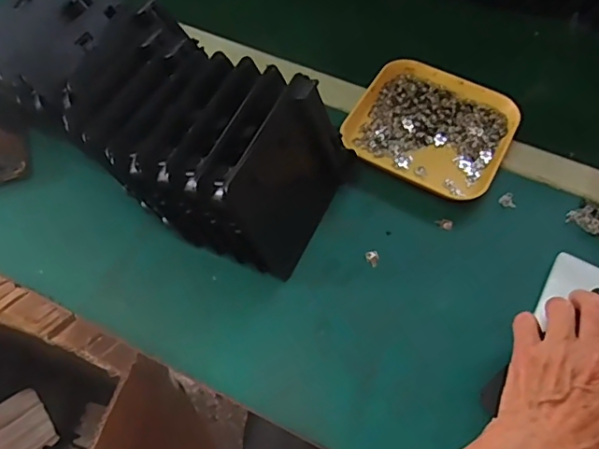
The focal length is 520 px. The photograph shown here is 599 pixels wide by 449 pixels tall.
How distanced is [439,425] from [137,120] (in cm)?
34.0

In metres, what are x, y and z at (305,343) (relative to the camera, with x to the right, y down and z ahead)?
(0.004, 0.099, 0.436)

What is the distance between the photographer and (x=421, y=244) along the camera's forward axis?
46.4 cm

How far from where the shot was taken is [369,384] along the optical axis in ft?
1.42

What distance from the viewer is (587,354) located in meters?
0.35

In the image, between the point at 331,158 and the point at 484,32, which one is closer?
the point at 331,158

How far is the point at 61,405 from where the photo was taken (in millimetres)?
848

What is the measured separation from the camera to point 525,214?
0.48 m

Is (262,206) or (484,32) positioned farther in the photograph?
(484,32)

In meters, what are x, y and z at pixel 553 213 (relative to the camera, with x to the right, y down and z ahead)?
(0.229, -0.010, 0.487)

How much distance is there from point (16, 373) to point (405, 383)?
27.51 inches

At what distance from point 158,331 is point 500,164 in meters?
0.34

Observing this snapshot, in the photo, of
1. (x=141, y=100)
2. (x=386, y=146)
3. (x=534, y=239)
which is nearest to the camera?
(x=141, y=100)

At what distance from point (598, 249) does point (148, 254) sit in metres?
0.39

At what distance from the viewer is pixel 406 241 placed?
0.47m

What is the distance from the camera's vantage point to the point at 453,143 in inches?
20.37

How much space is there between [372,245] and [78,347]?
31.7cm

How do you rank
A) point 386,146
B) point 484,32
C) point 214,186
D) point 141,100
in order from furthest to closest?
point 484,32 → point 386,146 → point 141,100 → point 214,186

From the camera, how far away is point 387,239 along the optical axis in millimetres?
465

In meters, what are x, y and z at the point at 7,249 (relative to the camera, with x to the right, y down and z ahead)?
(-0.253, 0.022, 0.443)

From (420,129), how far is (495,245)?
13.6 centimetres

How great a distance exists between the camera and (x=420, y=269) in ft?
1.49

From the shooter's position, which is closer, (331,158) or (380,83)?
(331,158)
